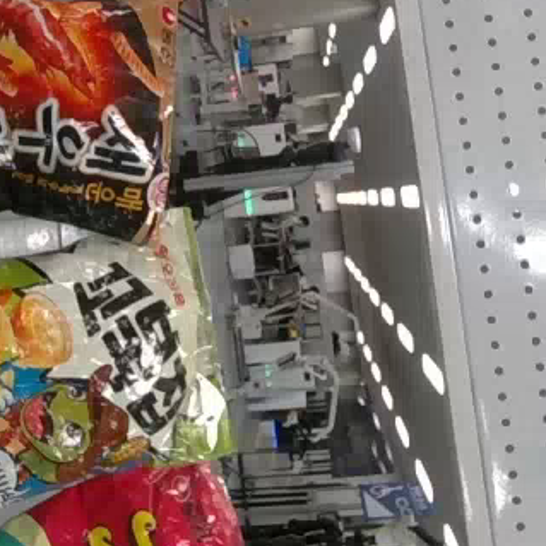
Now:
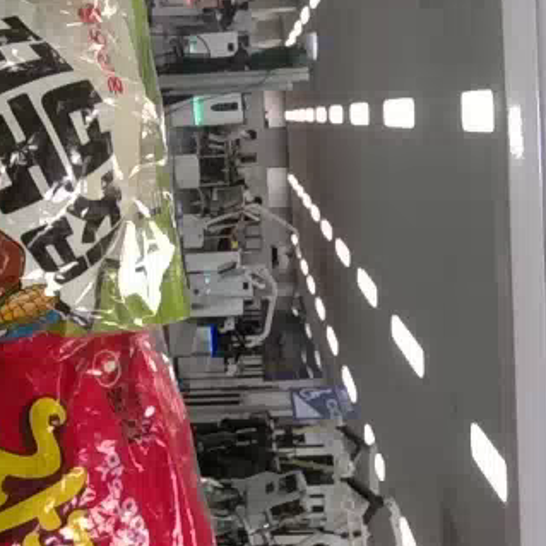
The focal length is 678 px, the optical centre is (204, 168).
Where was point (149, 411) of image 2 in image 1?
[211, 518]
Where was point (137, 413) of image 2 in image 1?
[202, 520]
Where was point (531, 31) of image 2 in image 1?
[449, 252]
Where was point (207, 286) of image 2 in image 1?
[268, 379]
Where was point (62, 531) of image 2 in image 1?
out of view
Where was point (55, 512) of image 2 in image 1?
out of view
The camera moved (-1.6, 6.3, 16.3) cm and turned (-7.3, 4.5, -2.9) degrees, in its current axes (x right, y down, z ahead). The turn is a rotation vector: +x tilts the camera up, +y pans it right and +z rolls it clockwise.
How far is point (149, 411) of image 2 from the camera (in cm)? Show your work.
Same point in image 1: (211, 518)
Lens distortion: small
Without the rotation = (211, 518) rotated by (7.3, -4.5, 2.9) degrees = (144, 414)
Parallax in x = 144 - 149 = -5 px, too small to triangulate
Estimated depth ≈ 30.0 cm
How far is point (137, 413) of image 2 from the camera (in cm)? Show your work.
Same point in image 1: (202, 520)
Lens distortion: small
Without the rotation = (202, 520) rotated by (7.3, -4.5, 2.9) degrees = (135, 416)
Parallax in y = 416 - 413 = 3 px, too small to triangulate
Estimated depth ≈ 29.6 cm
